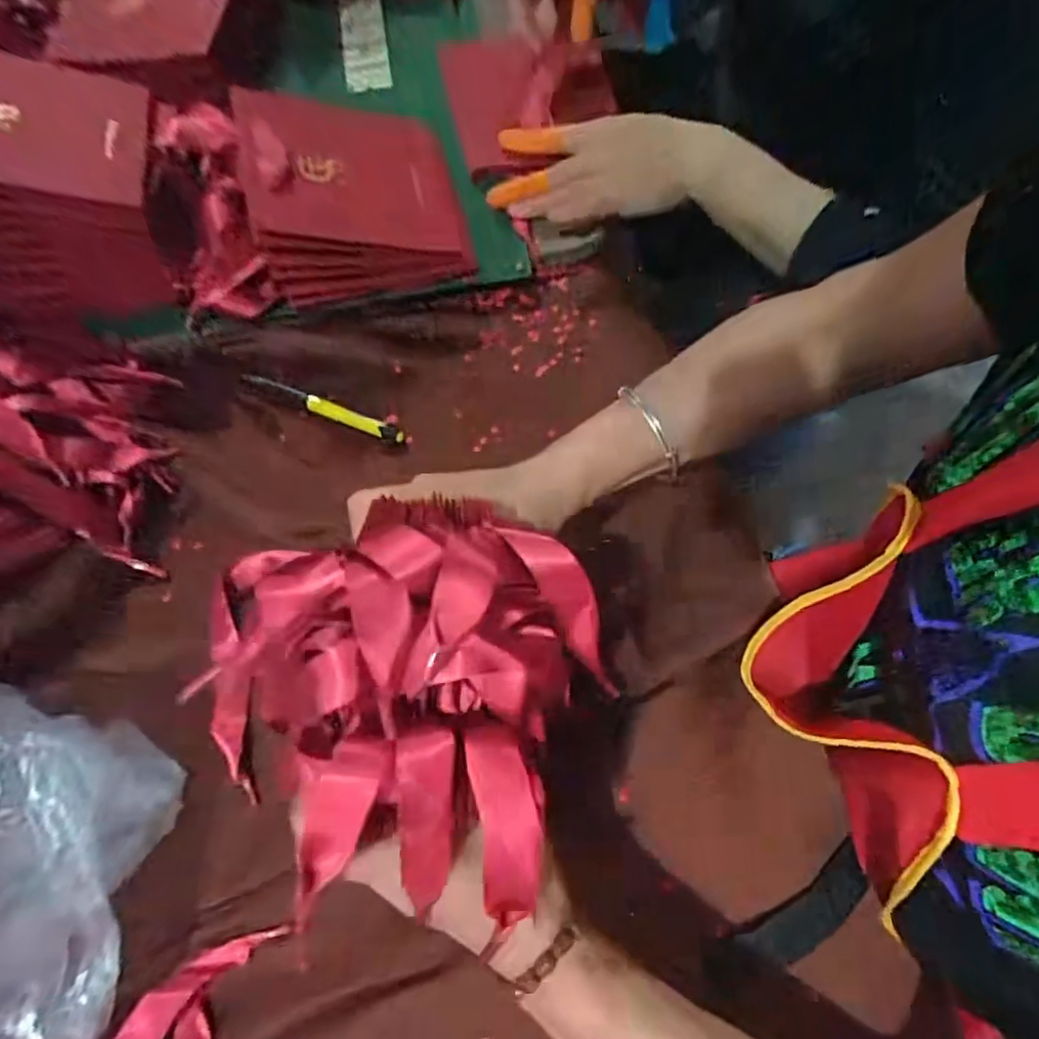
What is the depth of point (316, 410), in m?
0.433
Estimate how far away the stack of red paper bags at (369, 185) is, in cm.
43.9
